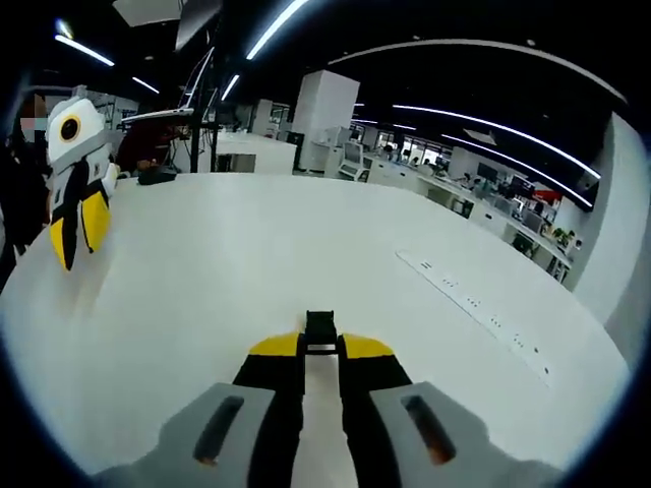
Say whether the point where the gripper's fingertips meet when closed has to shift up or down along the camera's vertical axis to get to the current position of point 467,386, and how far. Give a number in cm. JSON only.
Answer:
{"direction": "down", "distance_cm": 5.9}

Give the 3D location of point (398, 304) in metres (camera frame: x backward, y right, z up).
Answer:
(-0.203, 0.073, -0.058)

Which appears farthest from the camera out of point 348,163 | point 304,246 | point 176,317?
point 348,163

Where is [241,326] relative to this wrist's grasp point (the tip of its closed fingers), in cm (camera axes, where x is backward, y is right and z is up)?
(-1.9, -7.5, -0.5)

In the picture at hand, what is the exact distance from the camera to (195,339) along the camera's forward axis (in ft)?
0.41

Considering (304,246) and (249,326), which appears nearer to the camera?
(249,326)

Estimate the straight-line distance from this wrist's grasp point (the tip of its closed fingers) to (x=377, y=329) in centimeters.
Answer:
5.3

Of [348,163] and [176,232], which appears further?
[348,163]

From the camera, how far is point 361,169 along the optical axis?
3.00 meters

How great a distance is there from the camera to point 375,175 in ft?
9.59

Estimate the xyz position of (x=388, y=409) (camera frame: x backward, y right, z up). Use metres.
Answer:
(-0.059, 0.023, -0.059)

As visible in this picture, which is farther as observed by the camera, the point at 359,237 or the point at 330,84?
the point at 330,84

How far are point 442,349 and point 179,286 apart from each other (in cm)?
24.4

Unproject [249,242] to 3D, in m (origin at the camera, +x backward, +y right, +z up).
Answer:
(-0.251, -0.092, 0.005)

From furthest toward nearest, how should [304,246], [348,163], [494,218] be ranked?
1. [348,163]
2. [494,218]
3. [304,246]

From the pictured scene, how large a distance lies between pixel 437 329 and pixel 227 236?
263 mm

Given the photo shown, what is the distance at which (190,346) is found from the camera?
117 mm

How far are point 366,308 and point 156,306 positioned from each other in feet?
0.61

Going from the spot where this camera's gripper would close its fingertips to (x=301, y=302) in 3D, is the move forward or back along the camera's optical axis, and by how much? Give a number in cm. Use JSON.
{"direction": "forward", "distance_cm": 5.5}

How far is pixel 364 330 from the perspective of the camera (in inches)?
6.43

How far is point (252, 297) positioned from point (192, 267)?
0.07 m

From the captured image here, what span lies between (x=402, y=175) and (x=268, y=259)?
2.75 metres

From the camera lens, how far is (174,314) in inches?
5.26

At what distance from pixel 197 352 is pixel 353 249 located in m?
0.22

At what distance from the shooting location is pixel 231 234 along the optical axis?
0.851 feet

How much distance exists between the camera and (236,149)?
1738mm

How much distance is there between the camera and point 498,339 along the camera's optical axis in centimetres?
16.9
